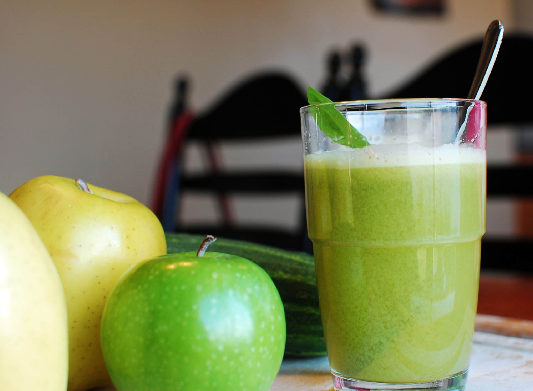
The photo places the spoon in glass @ x=484, y=66 at a depth of 37 centimetres.
The range from the camera to the foam on top of juice is 35 centimetres.
Given the green juice in glass @ x=397, y=257 and the green cucumber, the farther one from the lens is the green cucumber.
The surface at x=407, y=257 appears at a camera distance of 35 centimetres.
The glass rim is at a depth of 35 centimetres.
Straight-line distance, the spoon in glass @ x=484, y=66 to the glass rim @ x=399, y=101: 5 centimetres.
A string stretched from the green juice in glass @ x=397, y=257 to the green cucumber @ x=285, y=282 would measure 9 centimetres.
